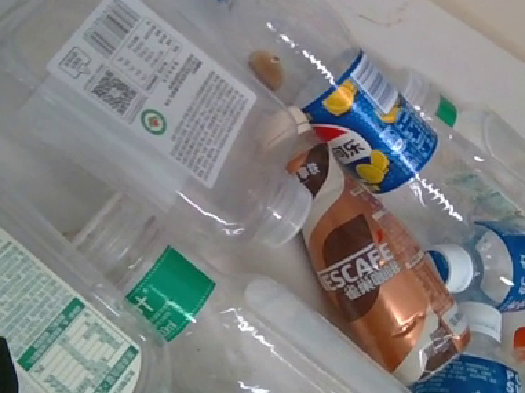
Query: To get the flat white-labelled bottle near (x=155, y=106) over to the green-and-white label near (x=11, y=313), would it have to go right or left in the image?
[A] right
[B] left
Result: [B] left
Query: Would you say the blue-capped bottle near (x=361, y=126) sits to the right of the claw?
[A] No
[B] Yes
Result: [B] Yes
Query: Gripper fingertips to the brown-labelled bottle near (x=361, y=287), straight line: at most 4 inches?
[A] Yes
[B] No
Result: [B] No
Query: Does the flat white-labelled bottle near (x=155, y=106) need to move down or up in the image so that it reaches the brown-labelled bottle near (x=361, y=287)?
[A] down
[B] up
Result: [A] down
Query: With the green-and-white label near (x=11, y=313) as the destination, does the blue-capped bottle near (x=361, y=126) travel closer to the camera or farther from the camera?
[A] farther
[B] closer
Result: [B] closer
Query: vertically in the picture, does the flat white-labelled bottle near (x=155, y=106) go down or up to reach the green-and-white label near (x=11, y=313)?
[A] up
[B] down
Result: [B] down
